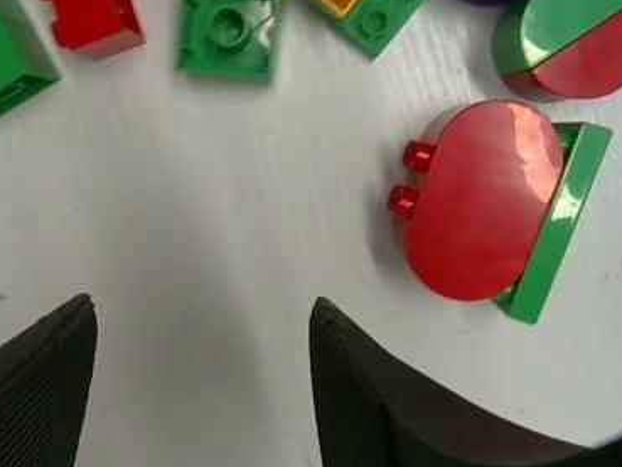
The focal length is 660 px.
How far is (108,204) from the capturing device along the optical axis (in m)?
0.24

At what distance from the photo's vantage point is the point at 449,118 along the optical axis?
0.21m

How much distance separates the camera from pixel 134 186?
239mm

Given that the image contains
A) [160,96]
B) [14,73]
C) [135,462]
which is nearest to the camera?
[14,73]

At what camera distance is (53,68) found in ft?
0.75

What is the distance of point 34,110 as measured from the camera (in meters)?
0.23

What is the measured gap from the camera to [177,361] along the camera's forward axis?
0.25 meters

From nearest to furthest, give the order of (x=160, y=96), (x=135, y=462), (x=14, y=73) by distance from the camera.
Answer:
1. (x=14, y=73)
2. (x=160, y=96)
3. (x=135, y=462)

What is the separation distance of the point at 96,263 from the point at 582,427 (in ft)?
0.62

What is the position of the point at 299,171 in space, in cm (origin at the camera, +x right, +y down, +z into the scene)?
(-0.5, -2.2, 23.9)

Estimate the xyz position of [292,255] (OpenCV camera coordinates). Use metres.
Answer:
(-0.007, 0.008, 0.244)

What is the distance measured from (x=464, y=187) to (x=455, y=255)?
0.02m

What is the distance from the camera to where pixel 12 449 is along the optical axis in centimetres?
8.8

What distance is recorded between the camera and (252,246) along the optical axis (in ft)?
0.80

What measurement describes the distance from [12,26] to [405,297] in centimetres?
16.5

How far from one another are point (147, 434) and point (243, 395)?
0.138 ft

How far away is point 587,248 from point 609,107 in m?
0.05

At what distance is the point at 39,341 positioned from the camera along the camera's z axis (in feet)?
0.36

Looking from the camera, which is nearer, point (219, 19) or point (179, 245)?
point (219, 19)

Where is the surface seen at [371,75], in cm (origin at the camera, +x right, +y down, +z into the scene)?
(2.0, -5.5, 23.4)

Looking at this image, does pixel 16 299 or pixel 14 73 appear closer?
pixel 14 73
